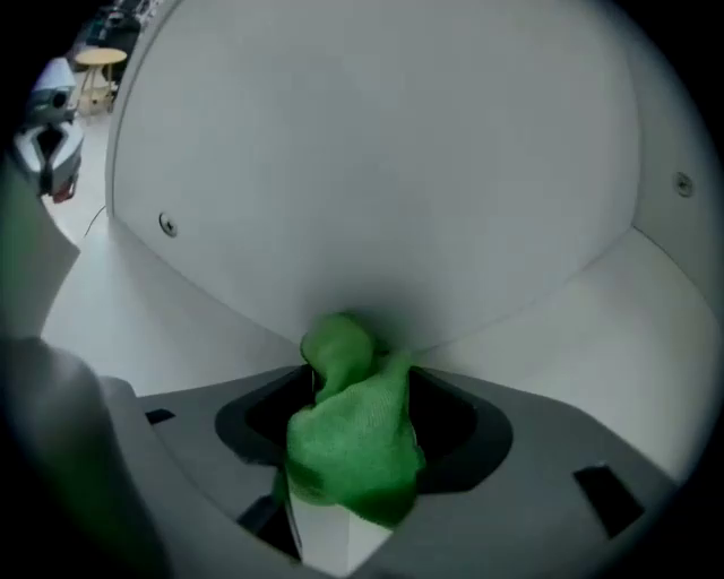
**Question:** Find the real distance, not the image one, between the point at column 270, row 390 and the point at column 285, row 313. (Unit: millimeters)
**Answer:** That's roughly 59 millimeters.

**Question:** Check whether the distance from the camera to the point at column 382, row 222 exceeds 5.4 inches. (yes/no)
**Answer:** no

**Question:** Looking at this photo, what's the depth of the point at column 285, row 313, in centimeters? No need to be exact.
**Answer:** Depth: 11 centimeters.

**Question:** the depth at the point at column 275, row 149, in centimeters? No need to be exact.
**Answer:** Looks like 5 centimeters.

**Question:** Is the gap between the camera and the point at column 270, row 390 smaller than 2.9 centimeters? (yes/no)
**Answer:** no

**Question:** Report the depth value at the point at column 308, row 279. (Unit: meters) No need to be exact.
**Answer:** The point at column 308, row 279 sits about 0.09 meters away.

